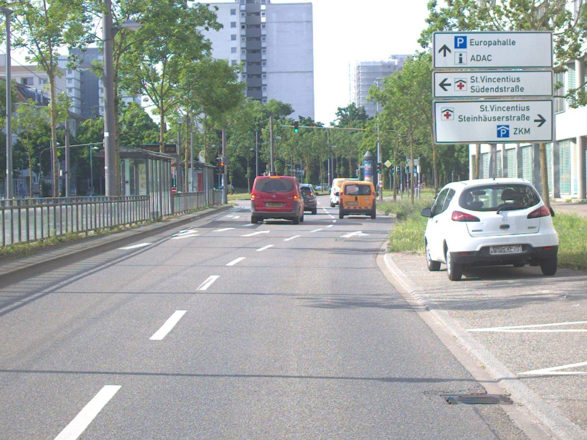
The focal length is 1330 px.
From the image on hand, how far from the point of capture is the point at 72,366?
36.0ft

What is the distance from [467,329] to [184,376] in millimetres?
4388

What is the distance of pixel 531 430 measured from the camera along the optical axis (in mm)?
8646

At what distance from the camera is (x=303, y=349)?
12611 millimetres

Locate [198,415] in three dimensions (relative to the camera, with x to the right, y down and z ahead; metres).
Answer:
(-0.64, 1.31, 8.97)

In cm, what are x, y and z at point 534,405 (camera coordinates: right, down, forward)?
(172, 131, 950)

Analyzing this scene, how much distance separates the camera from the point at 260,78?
192 ft

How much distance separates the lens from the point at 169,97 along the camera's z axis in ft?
226

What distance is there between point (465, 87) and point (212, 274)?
10374 millimetres

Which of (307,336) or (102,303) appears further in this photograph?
(102,303)

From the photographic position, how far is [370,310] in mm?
16273

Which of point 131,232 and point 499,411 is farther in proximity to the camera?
point 131,232

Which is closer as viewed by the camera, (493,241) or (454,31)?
(493,241)

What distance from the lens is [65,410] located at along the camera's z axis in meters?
9.10

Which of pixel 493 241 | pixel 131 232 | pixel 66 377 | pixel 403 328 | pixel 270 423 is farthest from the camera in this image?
pixel 131 232

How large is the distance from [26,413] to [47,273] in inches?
518

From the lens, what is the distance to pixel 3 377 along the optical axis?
1049 cm

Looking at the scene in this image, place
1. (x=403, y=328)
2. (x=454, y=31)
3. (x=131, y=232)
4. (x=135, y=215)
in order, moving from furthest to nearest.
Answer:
(x=135, y=215) → (x=131, y=232) → (x=454, y=31) → (x=403, y=328)

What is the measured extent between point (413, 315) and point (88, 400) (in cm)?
699

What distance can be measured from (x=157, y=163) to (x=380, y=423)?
46.5m

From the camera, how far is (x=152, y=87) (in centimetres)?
5921

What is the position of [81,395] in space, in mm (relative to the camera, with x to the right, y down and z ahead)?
(-1547, 1269, 9655)

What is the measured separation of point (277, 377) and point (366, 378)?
2.36 ft
